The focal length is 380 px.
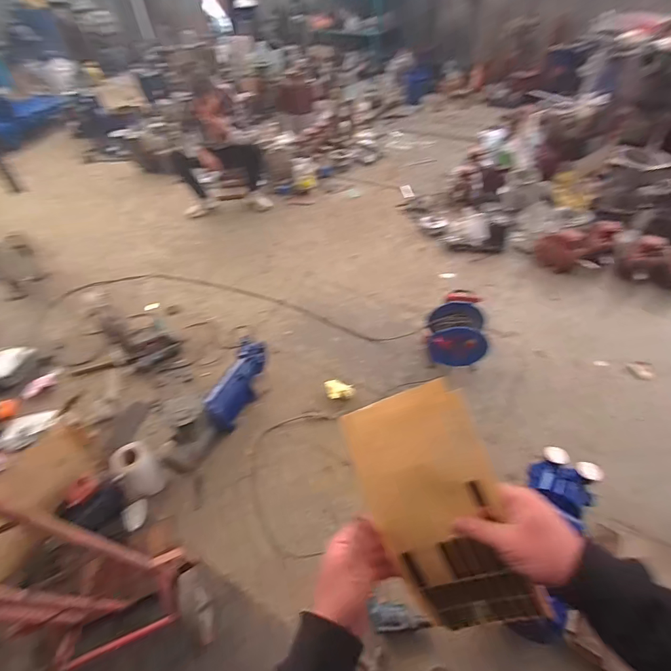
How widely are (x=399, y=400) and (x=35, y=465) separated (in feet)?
4.553

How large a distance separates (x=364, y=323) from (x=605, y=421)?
1.291 metres

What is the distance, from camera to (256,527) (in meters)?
1.451

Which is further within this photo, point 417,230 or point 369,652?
point 417,230

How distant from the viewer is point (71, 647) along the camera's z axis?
1.256m

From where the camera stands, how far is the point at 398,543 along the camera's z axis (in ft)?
1.553

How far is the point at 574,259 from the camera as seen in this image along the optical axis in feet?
7.825

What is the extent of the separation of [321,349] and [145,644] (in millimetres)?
1401

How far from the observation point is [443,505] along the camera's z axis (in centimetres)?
45.8

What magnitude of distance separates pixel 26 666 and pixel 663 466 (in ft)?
7.889

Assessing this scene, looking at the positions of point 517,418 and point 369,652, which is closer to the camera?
point 369,652

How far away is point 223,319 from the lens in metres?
2.290

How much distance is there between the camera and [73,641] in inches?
49.80

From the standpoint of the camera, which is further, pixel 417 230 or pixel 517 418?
pixel 417 230

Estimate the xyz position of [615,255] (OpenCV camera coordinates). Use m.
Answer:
(1.692, -0.481, 2.290)

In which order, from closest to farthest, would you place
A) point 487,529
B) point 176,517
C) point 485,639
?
1. point 487,529
2. point 485,639
3. point 176,517

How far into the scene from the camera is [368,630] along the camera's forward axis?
1262 millimetres

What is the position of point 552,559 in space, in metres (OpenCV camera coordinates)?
(0.224, 0.232, 0.392)

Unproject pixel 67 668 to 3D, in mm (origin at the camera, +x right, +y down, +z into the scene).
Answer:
(-819, 1017, 1160)

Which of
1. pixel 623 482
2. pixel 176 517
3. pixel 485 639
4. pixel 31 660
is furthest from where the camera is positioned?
pixel 623 482

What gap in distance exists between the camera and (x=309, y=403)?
189.0 centimetres

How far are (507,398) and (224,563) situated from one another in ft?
4.719

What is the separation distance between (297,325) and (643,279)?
207.3cm
